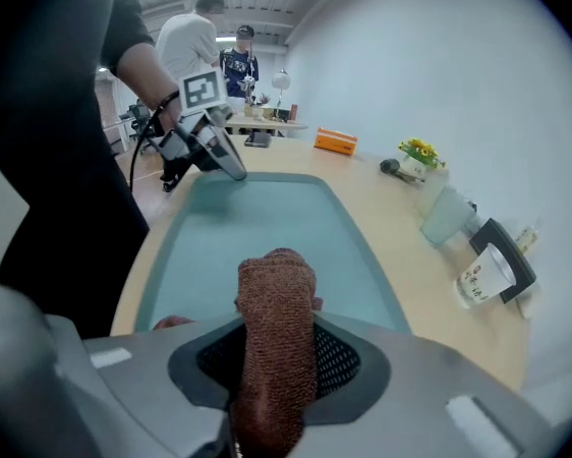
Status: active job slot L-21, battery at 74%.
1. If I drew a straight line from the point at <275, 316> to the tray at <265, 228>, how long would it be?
13.1 cm
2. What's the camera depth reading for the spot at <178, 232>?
17.0 cm
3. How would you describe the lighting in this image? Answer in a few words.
Bright indoor lighting
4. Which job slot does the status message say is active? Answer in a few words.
Slot L-21
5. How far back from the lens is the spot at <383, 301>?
14.1 cm
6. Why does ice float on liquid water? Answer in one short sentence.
Ice is less dense than liquid water.
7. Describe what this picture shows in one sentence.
A gripper holds a brown cloth over a pale teal tray on a wooden table, with cups and a plant along the wall and people in the background.
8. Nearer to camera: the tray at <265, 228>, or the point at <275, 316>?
The point at <275, 316>
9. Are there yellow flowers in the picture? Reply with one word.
Yes
